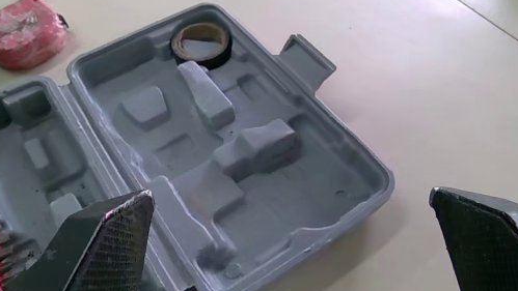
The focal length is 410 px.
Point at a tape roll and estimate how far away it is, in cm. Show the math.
Pixel: (210, 33)
Edge pixels: (172, 38), (230, 49)
Apparent size = sqrt((230 - 172)^2 + (49 - 38)^2) = 59 px
Actual size: about 4.3 cm
Depth = focal length * actual size / apparent size = 410 * 4.3 / 59 = 29.9 cm
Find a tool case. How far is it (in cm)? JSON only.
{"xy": [259, 188], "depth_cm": 23.5}
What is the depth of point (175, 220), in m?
0.213
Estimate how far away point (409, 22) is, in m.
0.317
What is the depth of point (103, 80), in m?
0.281
